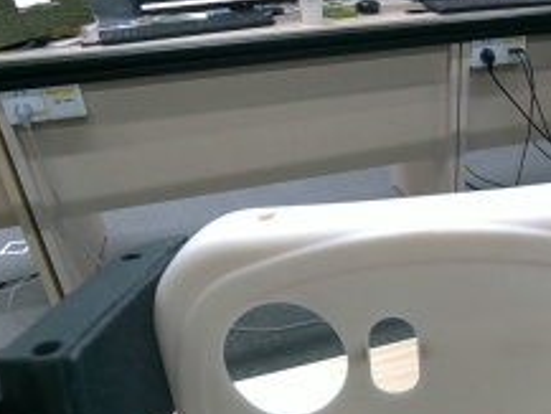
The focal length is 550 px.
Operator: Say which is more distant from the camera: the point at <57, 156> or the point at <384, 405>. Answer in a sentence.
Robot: The point at <57, 156> is more distant.
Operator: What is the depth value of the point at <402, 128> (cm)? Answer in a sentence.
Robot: The depth is 162.5 centimeters.
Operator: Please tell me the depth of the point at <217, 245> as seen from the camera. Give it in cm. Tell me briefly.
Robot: 7.7 centimeters or so.
